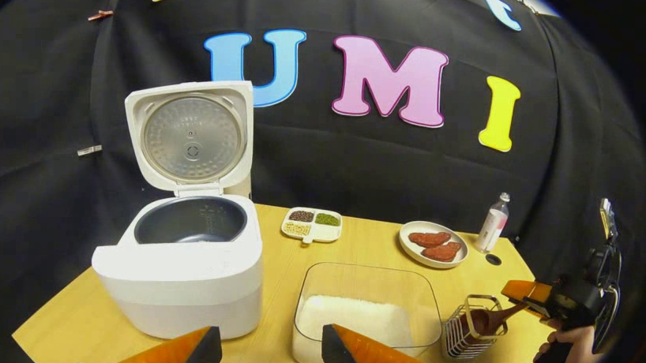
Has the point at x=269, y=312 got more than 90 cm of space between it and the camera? No
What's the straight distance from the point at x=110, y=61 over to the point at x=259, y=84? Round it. 60 cm
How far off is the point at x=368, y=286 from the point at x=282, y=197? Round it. 50 cm
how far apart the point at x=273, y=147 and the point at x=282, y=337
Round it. 61 cm
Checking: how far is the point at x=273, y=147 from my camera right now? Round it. 78 cm
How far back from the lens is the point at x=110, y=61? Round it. 59 cm
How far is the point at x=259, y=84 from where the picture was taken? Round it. 72 cm
